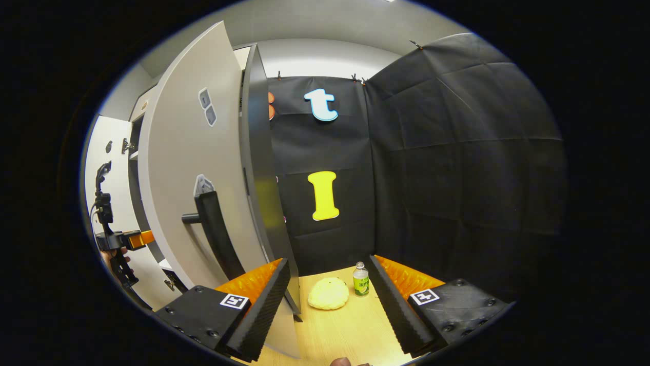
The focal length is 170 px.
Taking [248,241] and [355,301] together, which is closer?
[248,241]

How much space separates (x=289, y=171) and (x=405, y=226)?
804mm

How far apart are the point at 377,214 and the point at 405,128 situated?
0.697 m

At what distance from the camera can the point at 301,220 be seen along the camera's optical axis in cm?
99.4

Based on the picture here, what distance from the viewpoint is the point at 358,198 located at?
111.1 cm

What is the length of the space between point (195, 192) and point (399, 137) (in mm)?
967

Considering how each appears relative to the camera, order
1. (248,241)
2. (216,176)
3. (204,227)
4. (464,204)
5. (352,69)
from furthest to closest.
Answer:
(352,69) → (464,204) → (248,241) → (216,176) → (204,227)

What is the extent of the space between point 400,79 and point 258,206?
101.5 cm

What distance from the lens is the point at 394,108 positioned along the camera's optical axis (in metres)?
0.839

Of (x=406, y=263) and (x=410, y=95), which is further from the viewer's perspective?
(x=406, y=263)

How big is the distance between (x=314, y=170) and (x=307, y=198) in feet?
0.674

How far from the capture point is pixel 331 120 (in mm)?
1012

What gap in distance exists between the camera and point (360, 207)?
1118 millimetres

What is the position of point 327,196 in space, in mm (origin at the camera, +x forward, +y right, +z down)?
(1041, 13, 96)

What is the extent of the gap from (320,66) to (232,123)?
121.1 cm

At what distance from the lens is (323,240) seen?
3.433ft

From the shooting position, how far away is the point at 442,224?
618 millimetres

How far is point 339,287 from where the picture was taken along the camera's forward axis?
1.885 feet

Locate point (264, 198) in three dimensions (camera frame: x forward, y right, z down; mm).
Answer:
(377, -146, 42)

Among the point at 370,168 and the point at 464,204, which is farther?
the point at 370,168

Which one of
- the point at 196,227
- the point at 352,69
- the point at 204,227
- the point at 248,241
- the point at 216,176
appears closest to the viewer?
the point at 204,227

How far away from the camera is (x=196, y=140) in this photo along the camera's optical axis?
141 mm

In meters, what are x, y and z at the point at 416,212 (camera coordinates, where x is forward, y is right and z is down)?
(0.796, 0.504, 0.183)
